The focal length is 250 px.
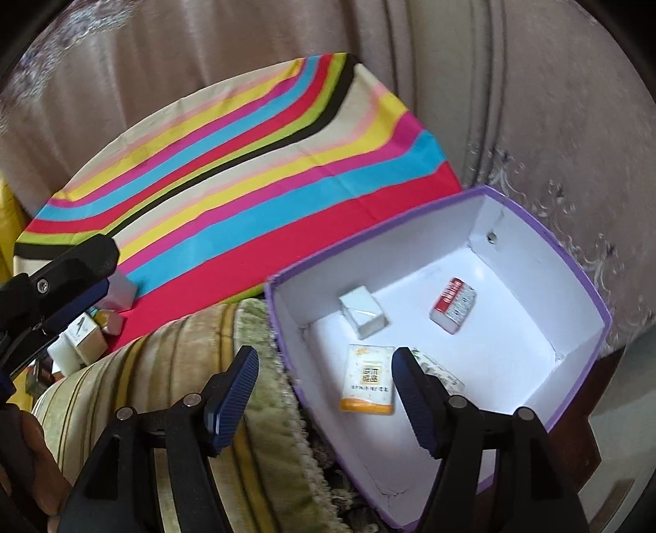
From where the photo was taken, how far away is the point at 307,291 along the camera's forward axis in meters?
0.27

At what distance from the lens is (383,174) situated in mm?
319

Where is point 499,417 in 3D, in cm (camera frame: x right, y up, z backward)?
(6.0, -4.6, -6.2)

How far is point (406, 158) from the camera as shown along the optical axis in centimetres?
33.5

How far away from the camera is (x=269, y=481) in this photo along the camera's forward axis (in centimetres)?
9.7

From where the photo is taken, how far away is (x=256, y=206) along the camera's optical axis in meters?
0.32

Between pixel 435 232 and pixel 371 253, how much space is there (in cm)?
9.8

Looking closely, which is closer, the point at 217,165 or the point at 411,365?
the point at 411,365

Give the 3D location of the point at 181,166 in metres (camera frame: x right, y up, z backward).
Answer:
(-0.336, 0.277, -0.486)

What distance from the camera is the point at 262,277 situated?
246mm

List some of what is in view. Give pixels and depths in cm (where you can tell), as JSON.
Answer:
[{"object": "flat printed pack", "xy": [439, 371]}, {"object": "white cube box", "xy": [363, 312], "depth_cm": 27.9}, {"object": "orange tissue pack", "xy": [367, 379], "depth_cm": 24.6}, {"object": "purple box", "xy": [582, 283]}, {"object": "fringed yellow-green cover", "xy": [197, 353], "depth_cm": 15.6}]

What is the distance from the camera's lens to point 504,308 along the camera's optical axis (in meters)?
0.29

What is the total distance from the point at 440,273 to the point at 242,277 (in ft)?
0.87

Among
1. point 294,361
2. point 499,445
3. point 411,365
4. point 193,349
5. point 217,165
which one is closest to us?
point 499,445

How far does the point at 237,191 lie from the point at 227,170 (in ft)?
0.33

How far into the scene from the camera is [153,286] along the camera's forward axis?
0.880ft

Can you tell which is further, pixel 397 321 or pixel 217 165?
pixel 217 165

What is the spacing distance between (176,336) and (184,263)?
0.464 ft
